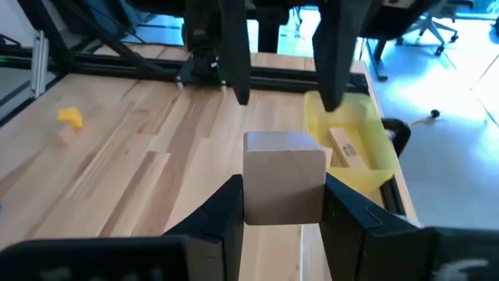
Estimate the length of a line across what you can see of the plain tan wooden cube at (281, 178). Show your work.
Actual span ~ 3.0 cm
Edge pixels: (242, 178), (325, 178)
Span in the image = 325 - 242 = 83 px
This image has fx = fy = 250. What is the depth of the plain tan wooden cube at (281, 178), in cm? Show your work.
Depth = focal length * actual span / span in the image = 250 * 3.0 / 83 = 9.0 cm
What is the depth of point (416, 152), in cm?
165.8
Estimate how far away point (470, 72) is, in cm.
239.0
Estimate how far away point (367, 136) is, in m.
0.467
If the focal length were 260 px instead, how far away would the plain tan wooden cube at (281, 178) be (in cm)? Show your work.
Depth = focal length * actual span / span in the image = 260 * 3.0 / 83 = 9.4 cm
